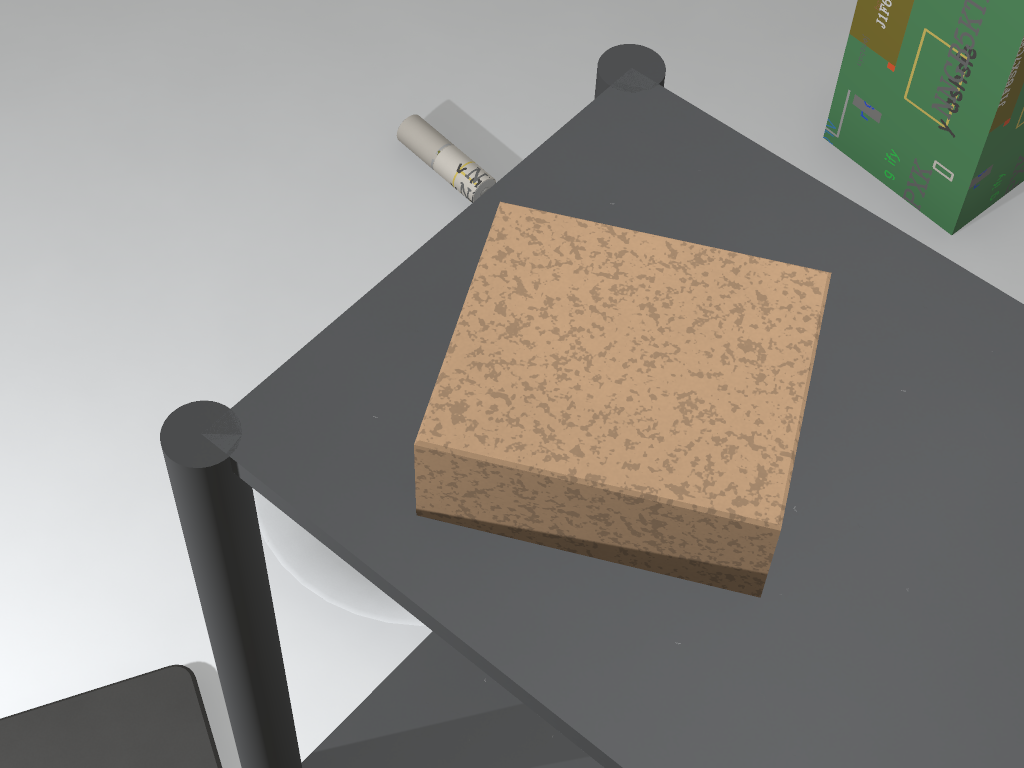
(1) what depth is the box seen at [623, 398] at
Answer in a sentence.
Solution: It's 354 mm away.
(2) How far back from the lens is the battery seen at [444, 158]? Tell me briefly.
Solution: Close to 961 mm.
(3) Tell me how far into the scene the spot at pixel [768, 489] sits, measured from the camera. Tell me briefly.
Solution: 342 mm from the camera.
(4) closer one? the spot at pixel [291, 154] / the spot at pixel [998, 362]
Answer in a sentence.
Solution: It looks like the spot at pixel [998, 362] is nearer.
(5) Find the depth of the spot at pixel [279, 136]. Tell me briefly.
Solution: Roughly 990 mm.
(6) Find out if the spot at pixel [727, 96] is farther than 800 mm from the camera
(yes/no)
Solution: Yes.
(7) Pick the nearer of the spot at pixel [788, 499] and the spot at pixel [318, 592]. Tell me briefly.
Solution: Going with the spot at pixel [788, 499].
